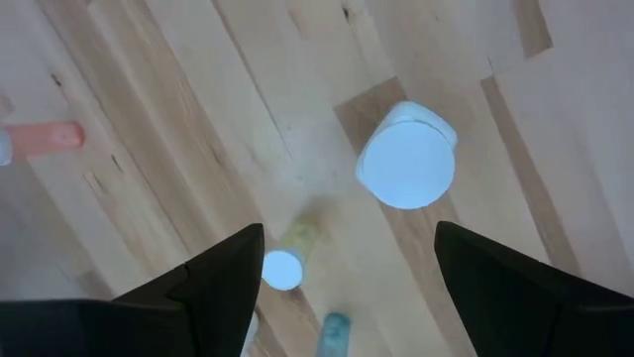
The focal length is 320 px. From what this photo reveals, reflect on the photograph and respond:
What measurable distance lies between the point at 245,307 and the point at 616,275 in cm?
25.8

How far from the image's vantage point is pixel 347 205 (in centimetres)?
23.7

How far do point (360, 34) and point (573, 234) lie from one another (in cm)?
19.5

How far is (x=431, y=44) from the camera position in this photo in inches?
7.86

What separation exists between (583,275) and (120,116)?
361mm

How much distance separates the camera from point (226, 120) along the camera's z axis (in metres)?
0.237

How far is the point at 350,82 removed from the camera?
0.704 ft

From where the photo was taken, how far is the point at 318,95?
0.723 feet

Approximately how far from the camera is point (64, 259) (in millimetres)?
301

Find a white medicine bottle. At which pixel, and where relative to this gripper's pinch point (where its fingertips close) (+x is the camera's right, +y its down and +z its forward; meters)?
(406, 157), offset (0.027, -0.030, 0.028)

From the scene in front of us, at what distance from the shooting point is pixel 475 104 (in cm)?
20.4

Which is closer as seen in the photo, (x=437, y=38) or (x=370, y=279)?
(x=437, y=38)

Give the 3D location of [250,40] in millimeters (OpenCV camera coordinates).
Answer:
(-48, -97, 219)

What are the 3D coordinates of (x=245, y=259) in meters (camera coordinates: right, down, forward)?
(-0.020, 0.021, 0.086)

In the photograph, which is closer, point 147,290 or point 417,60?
point 147,290

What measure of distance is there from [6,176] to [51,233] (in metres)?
0.063

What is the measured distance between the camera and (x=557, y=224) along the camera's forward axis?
0.214m
